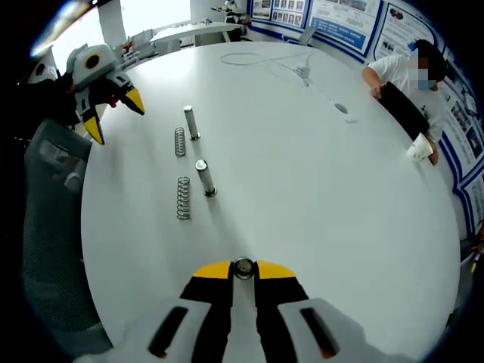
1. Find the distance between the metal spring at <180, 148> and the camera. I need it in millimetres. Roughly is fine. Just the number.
222
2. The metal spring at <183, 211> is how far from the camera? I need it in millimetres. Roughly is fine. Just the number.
182
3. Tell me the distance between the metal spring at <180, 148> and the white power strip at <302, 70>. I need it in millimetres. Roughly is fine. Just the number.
396
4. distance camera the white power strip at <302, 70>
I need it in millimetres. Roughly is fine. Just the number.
342
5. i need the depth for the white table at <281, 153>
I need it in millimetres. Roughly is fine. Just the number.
229
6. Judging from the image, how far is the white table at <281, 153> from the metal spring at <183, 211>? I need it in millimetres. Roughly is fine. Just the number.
158
